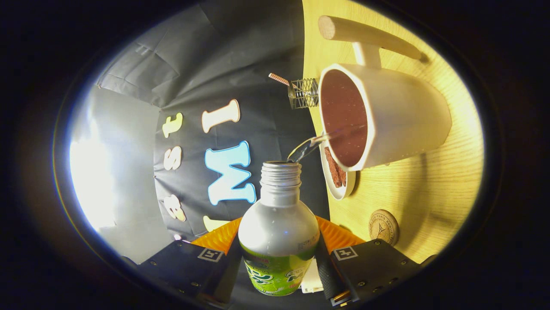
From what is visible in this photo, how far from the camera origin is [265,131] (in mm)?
671

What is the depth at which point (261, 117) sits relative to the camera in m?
0.687

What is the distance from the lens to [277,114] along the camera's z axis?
0.674 m

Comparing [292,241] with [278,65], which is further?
[278,65]

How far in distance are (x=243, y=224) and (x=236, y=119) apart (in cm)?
72.7

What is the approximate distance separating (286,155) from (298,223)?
55.2 cm

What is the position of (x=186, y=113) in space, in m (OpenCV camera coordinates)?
(-0.677, -0.397, 0.815)

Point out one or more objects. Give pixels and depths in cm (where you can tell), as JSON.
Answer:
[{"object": "small white dish", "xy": [342, 189]}, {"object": "round cork coaster", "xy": [383, 226], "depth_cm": 14.1}, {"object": "silver bottle", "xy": [277, 228], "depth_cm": 8.4}, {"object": "thin clear stream", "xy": [311, 144]}, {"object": "wooden table", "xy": [429, 185]}, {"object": "small wire holder", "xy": [303, 92]}]

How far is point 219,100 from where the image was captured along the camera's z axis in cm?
76.4

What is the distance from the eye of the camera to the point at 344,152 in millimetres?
92

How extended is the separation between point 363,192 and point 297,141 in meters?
0.446

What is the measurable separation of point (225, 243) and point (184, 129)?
3.248 ft

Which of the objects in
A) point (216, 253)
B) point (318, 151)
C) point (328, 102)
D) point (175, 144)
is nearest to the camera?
point (216, 253)

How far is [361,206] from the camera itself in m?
0.238

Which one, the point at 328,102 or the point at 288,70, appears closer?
the point at 328,102

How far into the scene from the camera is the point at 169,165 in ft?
2.564

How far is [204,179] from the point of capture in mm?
699

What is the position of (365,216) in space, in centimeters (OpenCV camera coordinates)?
(16.6, 12.4, 21.5)
